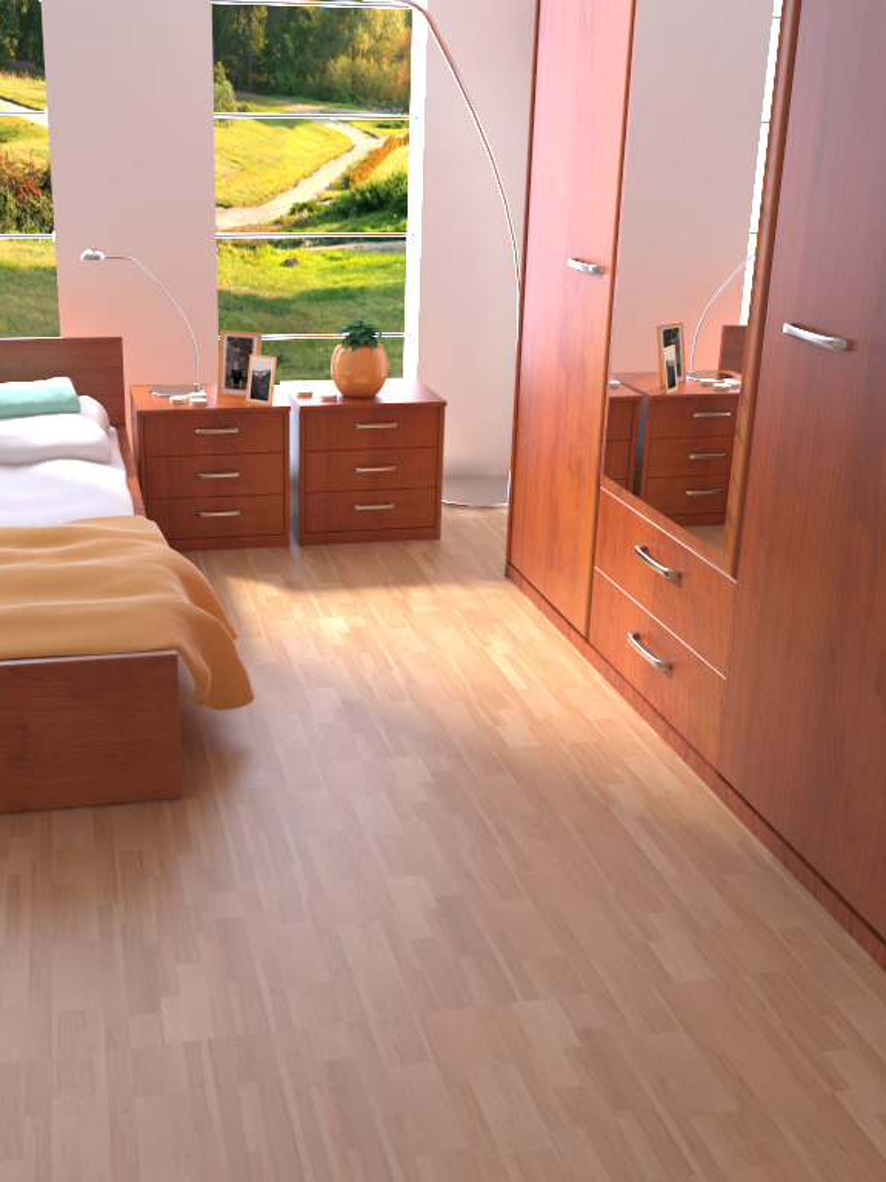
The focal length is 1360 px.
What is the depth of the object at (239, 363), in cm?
400.7
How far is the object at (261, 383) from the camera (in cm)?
392.8
